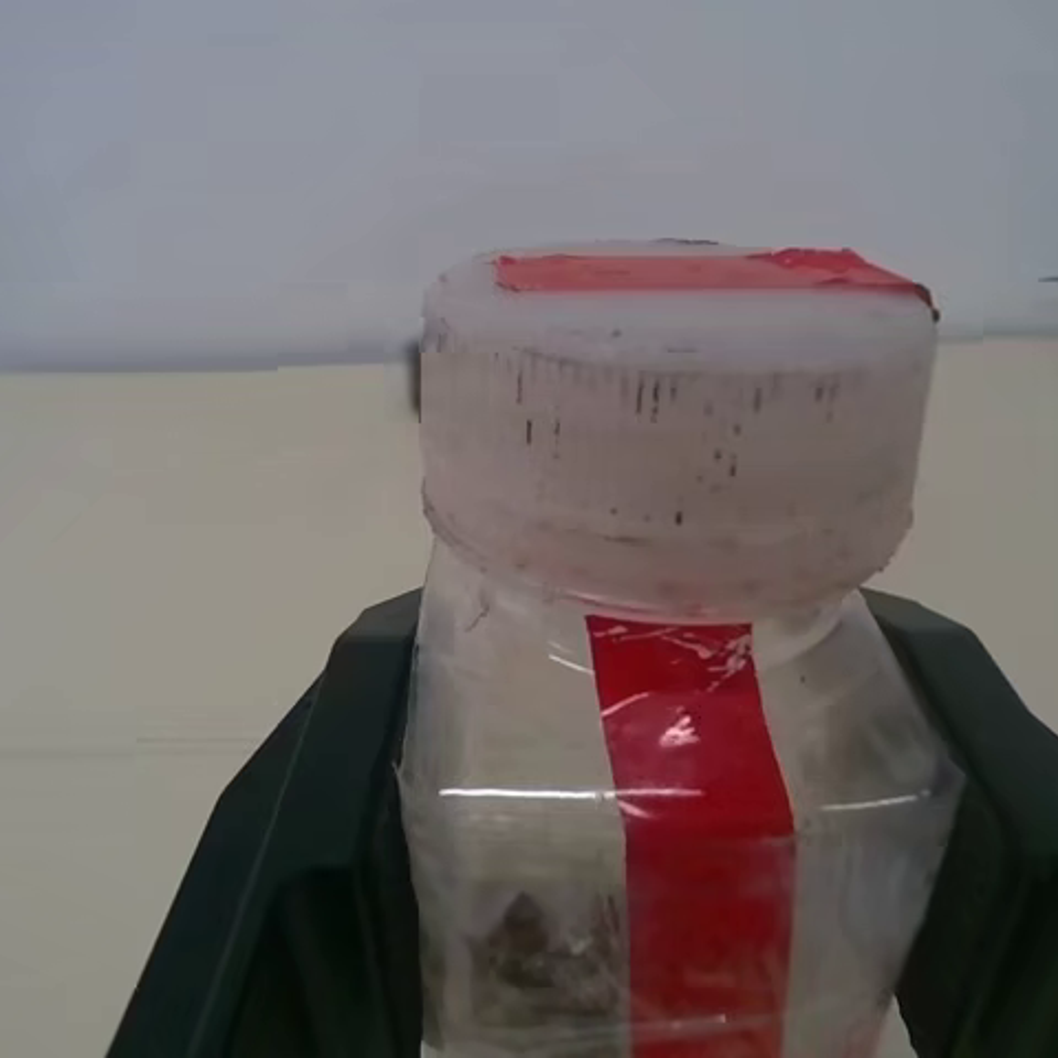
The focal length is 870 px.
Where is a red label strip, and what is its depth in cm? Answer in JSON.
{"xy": [708, 821], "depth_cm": 5.8}
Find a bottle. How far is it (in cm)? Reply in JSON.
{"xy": [679, 783], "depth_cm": 6.0}
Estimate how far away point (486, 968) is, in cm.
6.5
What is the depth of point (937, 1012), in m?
0.065
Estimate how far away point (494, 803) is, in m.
0.059
